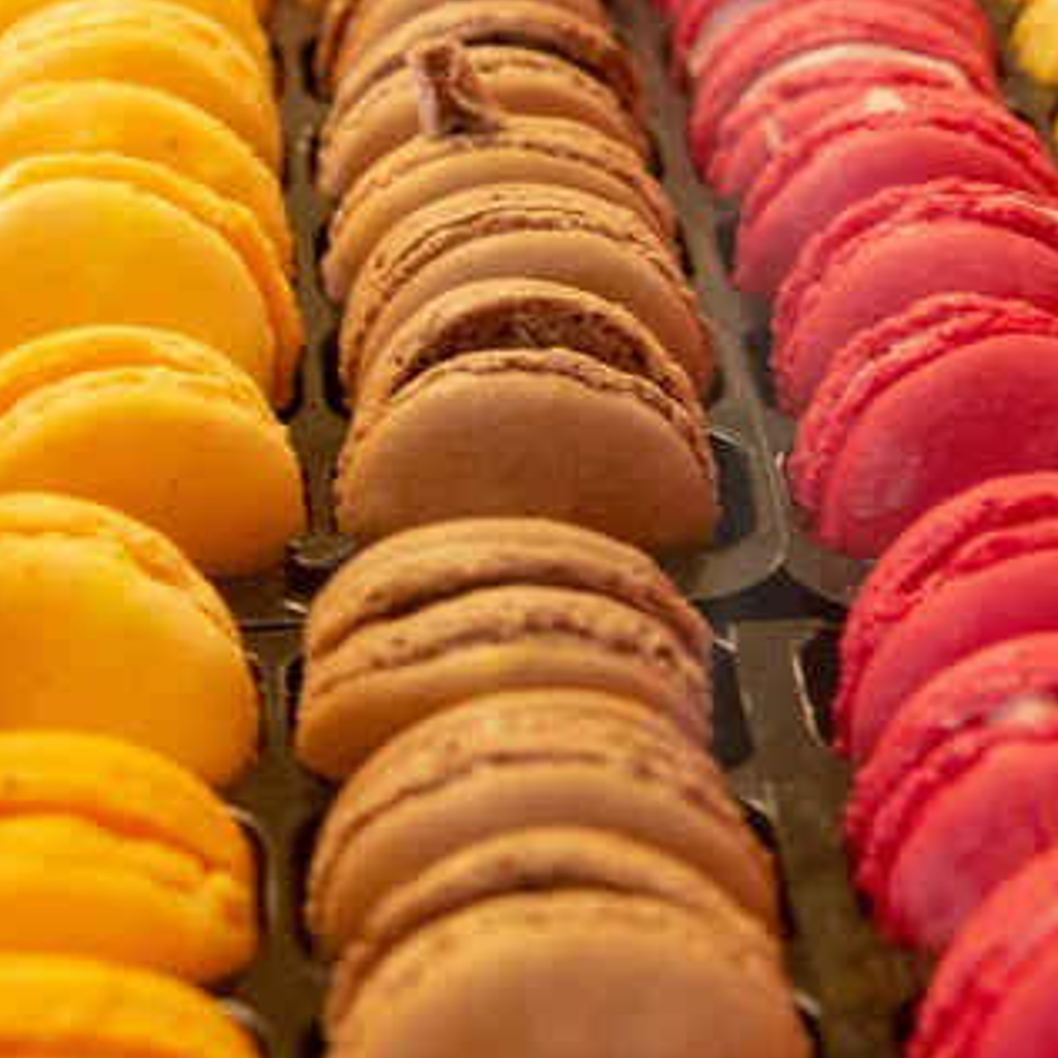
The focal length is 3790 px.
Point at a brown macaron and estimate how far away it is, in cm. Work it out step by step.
Position in the image: (550, 1009)
Opposite edges: (329, 1049), (785, 975)
Apparent size = sqrt((785 - 329)^2 + (1049 - 975)^2) = 462 px
True size ≈ 4.4 cm
Distance from the camera = focal length * true size / apparent size = 3790 * 4.4 / 462 = 36.1 cm
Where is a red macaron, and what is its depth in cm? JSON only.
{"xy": [972, 416], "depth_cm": 43.9}
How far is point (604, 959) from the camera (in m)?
0.358
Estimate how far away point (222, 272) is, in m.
0.460
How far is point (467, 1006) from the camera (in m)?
0.359
